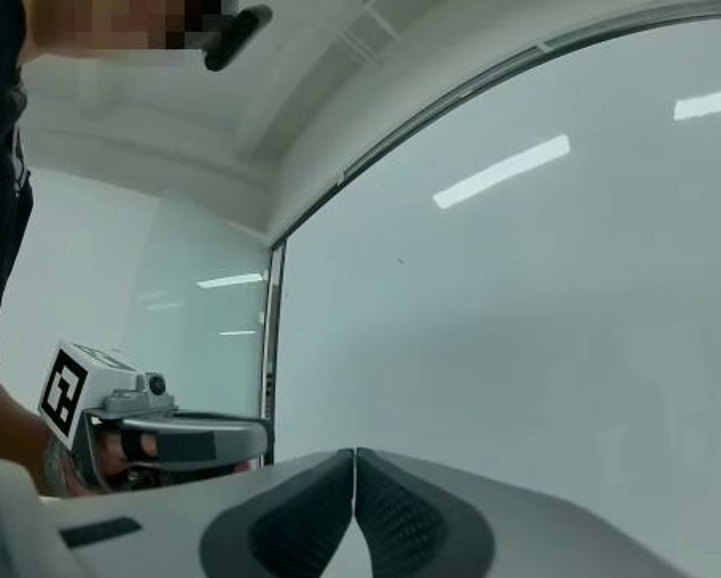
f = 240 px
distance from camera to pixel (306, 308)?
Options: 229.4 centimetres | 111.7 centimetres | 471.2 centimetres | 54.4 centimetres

54.4 centimetres

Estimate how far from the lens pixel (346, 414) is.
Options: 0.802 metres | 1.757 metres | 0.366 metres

0.366 metres

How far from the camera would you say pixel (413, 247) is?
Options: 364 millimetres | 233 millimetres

364 millimetres

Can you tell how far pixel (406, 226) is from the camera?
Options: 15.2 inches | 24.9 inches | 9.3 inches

15.2 inches

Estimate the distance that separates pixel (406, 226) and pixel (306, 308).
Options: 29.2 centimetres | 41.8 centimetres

29.2 centimetres

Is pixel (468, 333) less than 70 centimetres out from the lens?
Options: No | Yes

Yes

